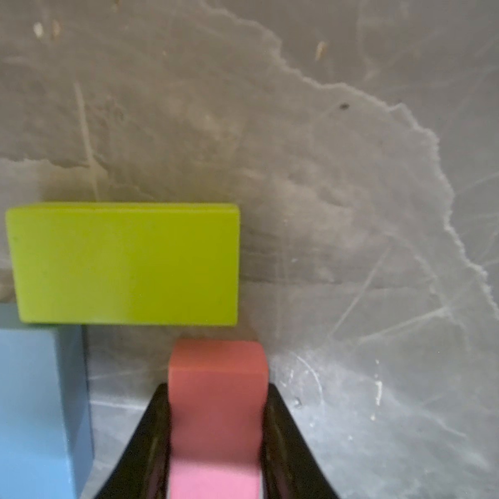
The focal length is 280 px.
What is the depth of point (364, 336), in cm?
9.3
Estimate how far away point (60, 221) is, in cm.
7.2
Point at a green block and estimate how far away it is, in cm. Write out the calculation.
Pixel: (107, 262)
Edges: (12, 262), (238, 264)
Size in pixels = √((238 − 12)² + (264 − 262)²) = 226 px
True size ≈ 6.1 cm
Distance from the camera = focal length × true size / size in pixels = 280 × 6.1 / 226 = 7.6 cm
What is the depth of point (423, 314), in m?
0.091
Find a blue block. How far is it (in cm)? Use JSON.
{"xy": [24, 361], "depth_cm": 8.1}
